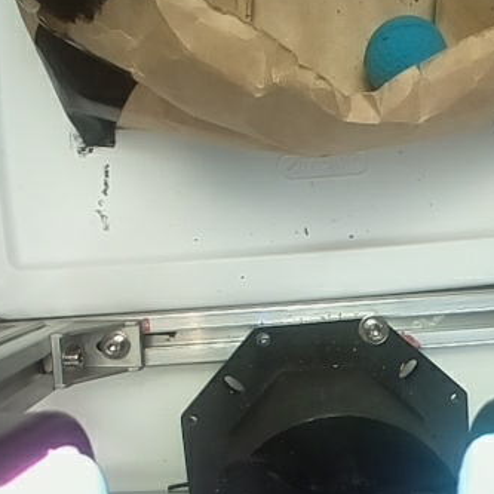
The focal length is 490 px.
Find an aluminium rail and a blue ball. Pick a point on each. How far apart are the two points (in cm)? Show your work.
Aluminium rail: pixel (436, 315), depth: about 26.8 cm
Blue ball: pixel (404, 46), depth: about 23.4 cm
Difference across the image: about 13.6 cm
Depth difference = 26.8 - 23.4 = 3.4 cm
Distance = sqrt(difference across the image^2 + depth difference^2) = sqrt(13.6^2 + 3.4^2) = 14.0 cm
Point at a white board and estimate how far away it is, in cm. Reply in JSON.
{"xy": [333, 218], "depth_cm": 27.1}
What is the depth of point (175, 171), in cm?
27.7
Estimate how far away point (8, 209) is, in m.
0.285
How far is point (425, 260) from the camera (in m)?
0.268
